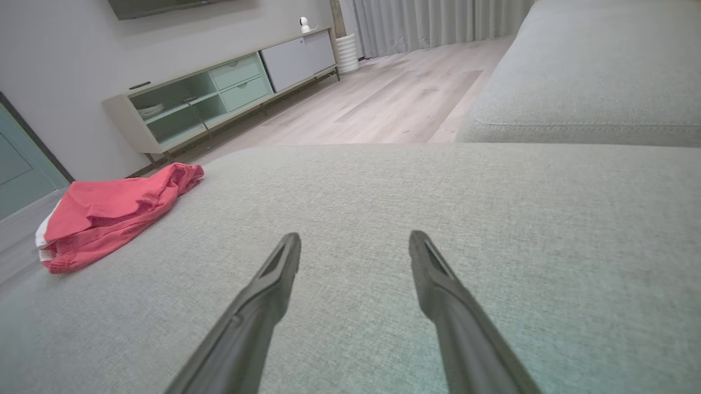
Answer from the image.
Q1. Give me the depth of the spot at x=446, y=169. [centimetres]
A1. Roughly 25.4 cm

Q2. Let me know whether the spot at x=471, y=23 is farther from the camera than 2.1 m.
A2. Yes

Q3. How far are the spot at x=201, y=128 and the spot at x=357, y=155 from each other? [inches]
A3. Roughly 72.2 in

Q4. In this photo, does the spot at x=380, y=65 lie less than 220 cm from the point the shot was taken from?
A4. No

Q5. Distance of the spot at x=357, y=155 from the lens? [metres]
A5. Roughly 0.345 m

